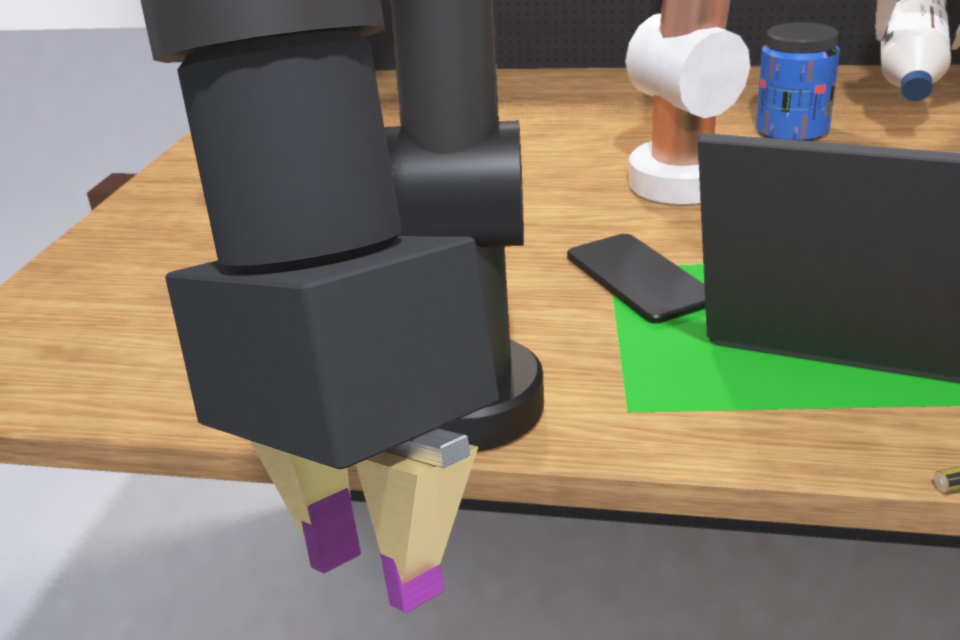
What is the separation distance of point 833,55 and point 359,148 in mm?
937

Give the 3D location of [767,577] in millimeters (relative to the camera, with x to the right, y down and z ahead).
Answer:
(500, 448, 1684)

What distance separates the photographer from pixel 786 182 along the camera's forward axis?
0.591m

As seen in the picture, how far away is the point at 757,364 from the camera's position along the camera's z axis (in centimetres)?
72.4

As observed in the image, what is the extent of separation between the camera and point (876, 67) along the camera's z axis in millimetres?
1309

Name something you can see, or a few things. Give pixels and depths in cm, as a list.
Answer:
- jar (797,81): 105.6 cm

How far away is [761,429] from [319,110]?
1.630ft

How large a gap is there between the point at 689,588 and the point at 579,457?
3.718 ft

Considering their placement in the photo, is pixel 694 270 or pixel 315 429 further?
pixel 694 270

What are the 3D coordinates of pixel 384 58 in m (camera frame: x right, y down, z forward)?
(-0.142, -0.389, 1.440)

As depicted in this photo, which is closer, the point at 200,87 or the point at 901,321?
the point at 200,87

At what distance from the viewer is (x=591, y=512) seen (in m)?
1.826

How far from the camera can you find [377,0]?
0.808ft

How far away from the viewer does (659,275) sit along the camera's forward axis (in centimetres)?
83.4

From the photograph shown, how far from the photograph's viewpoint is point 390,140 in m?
0.583

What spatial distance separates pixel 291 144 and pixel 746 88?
1.137 metres

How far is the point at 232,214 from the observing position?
0.243 metres

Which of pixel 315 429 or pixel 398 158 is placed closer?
pixel 315 429
